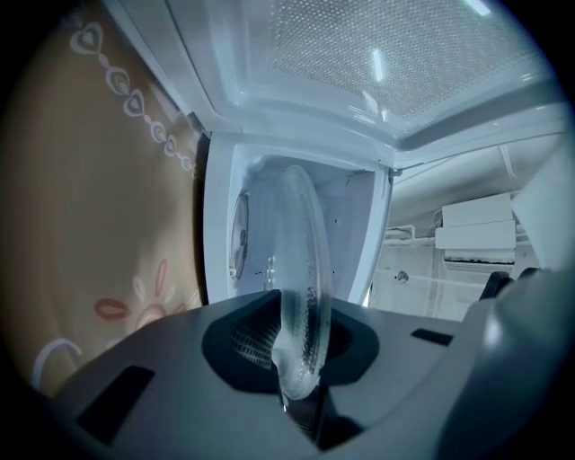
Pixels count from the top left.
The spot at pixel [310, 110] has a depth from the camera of 8 cm.
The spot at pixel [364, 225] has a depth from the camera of 17 cm.
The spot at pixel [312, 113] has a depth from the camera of 9 cm.
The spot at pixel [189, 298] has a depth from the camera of 13 cm.
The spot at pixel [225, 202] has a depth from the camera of 14 cm.
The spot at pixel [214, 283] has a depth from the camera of 15 cm.
